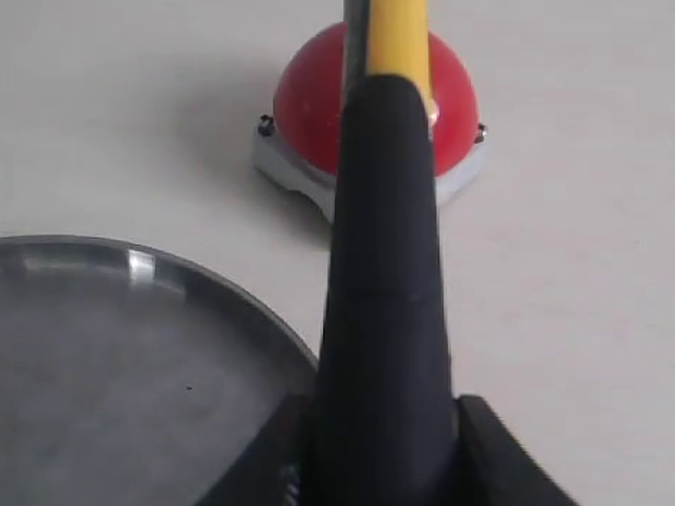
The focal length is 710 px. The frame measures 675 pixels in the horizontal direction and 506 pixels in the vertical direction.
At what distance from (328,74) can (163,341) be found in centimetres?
12.7

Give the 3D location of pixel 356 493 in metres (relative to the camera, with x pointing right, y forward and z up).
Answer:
(0.002, 0.088, -0.030)

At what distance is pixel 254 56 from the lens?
0.393 m

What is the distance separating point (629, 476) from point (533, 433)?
4.0cm

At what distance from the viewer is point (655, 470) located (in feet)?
0.904

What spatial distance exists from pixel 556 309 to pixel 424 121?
209 millimetres

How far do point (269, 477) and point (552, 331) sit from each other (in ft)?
0.796

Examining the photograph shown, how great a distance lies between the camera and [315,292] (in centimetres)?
31.4

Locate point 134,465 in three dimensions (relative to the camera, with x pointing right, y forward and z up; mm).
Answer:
(-74, 267, -78)

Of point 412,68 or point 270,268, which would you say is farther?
point 270,268

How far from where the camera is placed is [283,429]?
101 mm

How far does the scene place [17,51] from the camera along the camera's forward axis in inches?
15.15

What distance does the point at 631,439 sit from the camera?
283 mm

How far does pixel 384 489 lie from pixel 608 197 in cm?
29.9

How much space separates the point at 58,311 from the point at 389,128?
0.715ft

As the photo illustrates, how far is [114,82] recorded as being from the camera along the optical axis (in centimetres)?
37.6

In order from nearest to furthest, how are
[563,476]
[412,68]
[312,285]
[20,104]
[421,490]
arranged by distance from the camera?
[421,490], [412,68], [563,476], [312,285], [20,104]

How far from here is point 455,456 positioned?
9.8 cm

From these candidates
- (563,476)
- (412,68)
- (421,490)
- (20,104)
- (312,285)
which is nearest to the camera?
(421,490)

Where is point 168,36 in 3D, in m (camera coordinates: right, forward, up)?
(-0.092, 0.397, 0.119)

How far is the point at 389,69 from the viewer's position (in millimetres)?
131

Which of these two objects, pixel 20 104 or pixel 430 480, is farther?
pixel 20 104

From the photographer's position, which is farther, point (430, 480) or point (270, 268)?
point (270, 268)
